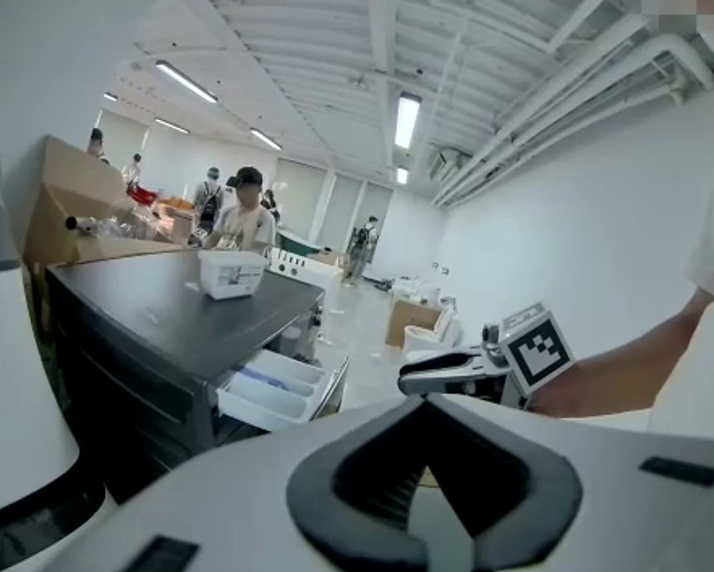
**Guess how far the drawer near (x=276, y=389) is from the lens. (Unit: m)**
0.413 m

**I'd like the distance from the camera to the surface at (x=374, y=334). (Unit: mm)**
3349 mm

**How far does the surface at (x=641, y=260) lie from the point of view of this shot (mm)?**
603 mm

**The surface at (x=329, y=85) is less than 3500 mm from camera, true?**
Yep

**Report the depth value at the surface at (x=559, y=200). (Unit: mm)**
1321 mm

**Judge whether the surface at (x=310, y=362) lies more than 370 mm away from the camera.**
Yep

